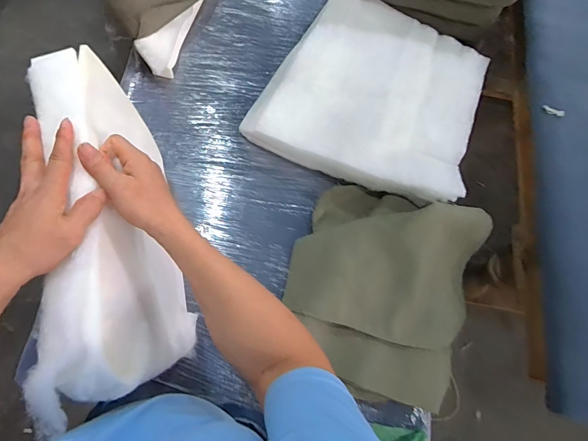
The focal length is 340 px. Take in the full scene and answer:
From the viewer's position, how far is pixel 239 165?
0.89 m

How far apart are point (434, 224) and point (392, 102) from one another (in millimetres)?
328

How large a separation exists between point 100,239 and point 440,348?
74.0cm

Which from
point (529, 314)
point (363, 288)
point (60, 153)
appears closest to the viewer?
point (60, 153)

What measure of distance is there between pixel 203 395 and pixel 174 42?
0.88 m

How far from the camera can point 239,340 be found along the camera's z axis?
1.328 feet

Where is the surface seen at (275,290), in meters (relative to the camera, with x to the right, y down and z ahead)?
(-0.047, 0.165, 0.818)

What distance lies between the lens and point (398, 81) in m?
0.94

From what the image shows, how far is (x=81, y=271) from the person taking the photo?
33.5cm

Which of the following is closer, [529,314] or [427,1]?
[529,314]

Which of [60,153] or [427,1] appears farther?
[427,1]

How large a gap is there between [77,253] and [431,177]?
2.462ft

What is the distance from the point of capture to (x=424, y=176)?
2.761ft

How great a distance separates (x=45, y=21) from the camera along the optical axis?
151.0 cm

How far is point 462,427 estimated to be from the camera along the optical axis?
54.10 inches

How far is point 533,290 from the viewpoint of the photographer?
85.2 cm

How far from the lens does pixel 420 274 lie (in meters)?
0.80

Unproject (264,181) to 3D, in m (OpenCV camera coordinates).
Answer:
(-0.080, -0.103, 0.883)

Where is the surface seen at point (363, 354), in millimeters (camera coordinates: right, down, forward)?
(145, 285, 766)

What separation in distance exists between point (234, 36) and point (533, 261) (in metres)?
0.97

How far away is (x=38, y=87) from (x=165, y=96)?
0.56m

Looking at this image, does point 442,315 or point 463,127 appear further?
point 463,127

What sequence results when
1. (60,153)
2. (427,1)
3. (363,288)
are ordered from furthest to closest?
(427,1)
(363,288)
(60,153)
